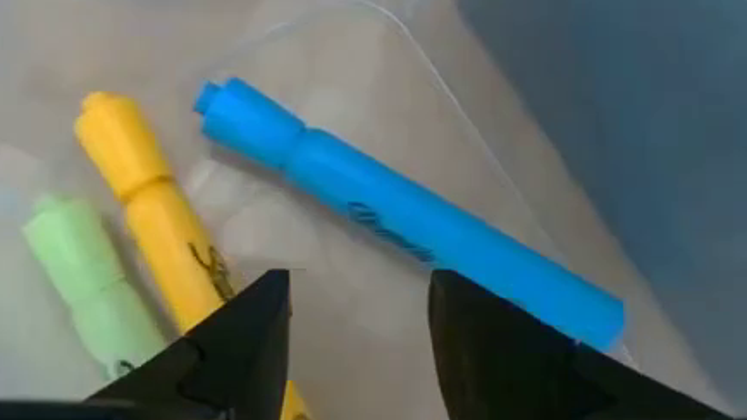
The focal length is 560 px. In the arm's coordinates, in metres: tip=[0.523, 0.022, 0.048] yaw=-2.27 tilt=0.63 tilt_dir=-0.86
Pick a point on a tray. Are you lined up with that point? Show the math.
Tray: at (310, 40)
Spot straight below the gripper: (316, 312)
Error right in the picture ≈ -0.002 m
Error up in the picture ≈ 0.080 m
Picture right, in the arm's axes = (cos(yaw), sin(yaw)) = (cos(-2.27), sin(-2.27)) = (-0.644, -0.765)
Picture up, in the arm's axes = (-sin(yaw), cos(yaw)) = (0.765, -0.644)
Move = error right · picture right + error up · picture up = -0.002 · (-0.644, -0.765) + 0.080 · (0.765, -0.644) = (0.062, -0.050) m
New position = tip + move = (0.523, 0.022) + (0.062, -0.050) = (0.585, -0.028) m
Distance to move = √(0.062² + (-0.050)²) = 0.080 m
Lined up (within 0.02 m)? 0.080 ≥ 0.02, so no
